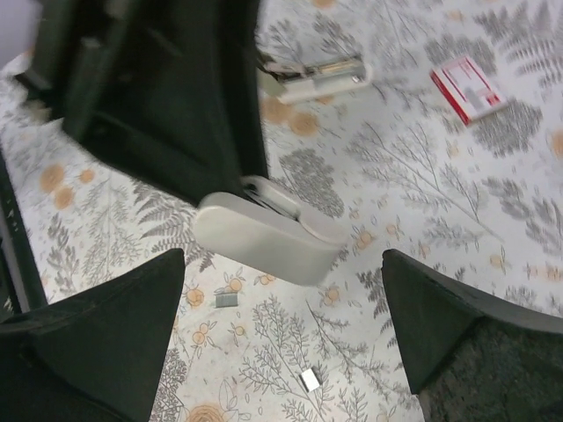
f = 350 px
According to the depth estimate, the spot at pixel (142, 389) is 10.6 cm from the camera.
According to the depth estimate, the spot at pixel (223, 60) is 14.8 cm from the camera.
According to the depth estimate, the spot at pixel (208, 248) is 14.7 cm from the camera.
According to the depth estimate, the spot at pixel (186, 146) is 14.2 cm from the camera.
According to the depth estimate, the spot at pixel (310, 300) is 31.4 cm from the camera.
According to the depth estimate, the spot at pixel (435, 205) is 31.3 cm from the camera.
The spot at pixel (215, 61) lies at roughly 12.2 cm from the camera.
